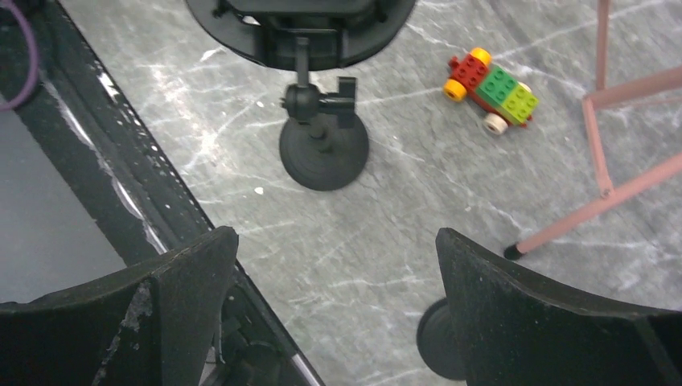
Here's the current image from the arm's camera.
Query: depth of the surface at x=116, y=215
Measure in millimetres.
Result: Approximately 432 millimetres.
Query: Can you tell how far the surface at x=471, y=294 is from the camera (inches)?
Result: Depth: 4.2 inches.
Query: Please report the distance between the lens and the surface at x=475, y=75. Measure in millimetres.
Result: Looks like 406 millimetres.
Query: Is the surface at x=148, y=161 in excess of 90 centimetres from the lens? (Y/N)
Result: N.
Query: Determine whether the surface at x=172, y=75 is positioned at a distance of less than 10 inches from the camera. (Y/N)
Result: N.
